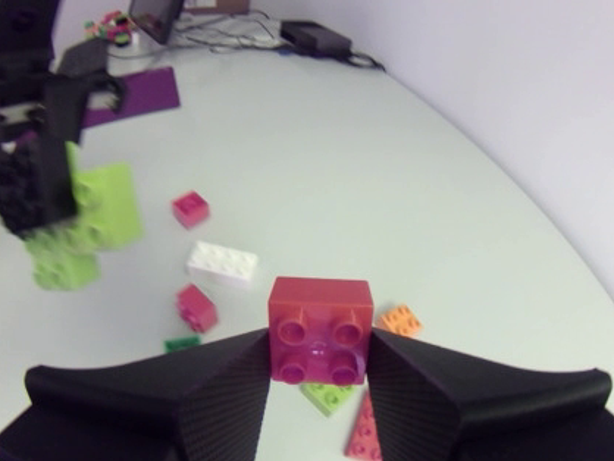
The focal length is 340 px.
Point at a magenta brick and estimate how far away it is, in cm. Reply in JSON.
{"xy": [318, 307], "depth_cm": 9.6}
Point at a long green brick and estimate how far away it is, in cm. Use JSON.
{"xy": [328, 397], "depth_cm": 24.0}
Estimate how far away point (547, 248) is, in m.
0.44
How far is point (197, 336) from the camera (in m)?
0.25
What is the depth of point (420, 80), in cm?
72.4
